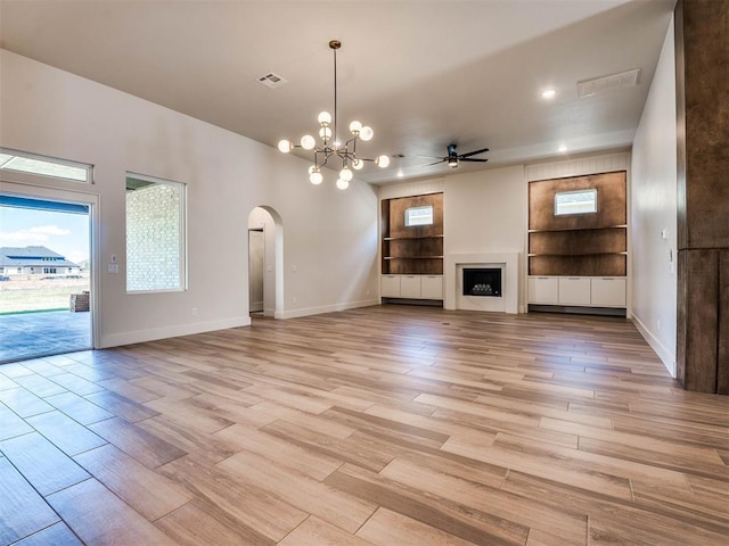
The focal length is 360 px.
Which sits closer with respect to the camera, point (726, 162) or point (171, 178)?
point (726, 162)

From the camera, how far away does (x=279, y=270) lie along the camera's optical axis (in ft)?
24.7

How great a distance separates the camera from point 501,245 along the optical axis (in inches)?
342

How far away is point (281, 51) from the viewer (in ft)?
13.2

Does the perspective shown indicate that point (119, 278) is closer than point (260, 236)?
Yes

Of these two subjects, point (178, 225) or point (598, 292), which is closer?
point (178, 225)

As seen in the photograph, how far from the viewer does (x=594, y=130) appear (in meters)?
6.56

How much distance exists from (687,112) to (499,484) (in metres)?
3.42

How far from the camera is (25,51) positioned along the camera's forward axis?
4020 mm

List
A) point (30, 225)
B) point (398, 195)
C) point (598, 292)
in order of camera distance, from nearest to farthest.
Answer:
point (30, 225)
point (598, 292)
point (398, 195)

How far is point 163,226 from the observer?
570 cm

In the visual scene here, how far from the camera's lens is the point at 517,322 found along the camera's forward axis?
6961mm

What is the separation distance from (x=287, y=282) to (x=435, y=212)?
461 cm

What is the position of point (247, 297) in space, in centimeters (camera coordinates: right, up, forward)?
(-217, -46, 678)

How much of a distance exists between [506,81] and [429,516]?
4997 mm

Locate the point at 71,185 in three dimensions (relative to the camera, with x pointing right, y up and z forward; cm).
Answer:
(-363, 108, 451)

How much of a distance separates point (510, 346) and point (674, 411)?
221cm

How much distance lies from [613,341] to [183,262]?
649 cm

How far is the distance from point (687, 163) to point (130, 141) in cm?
637

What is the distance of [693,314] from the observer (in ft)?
10.1

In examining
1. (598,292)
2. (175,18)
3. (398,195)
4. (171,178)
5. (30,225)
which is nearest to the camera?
(175,18)

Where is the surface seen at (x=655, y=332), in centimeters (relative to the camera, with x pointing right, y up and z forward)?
(362, -74, 453)

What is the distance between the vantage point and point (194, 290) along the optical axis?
232 inches
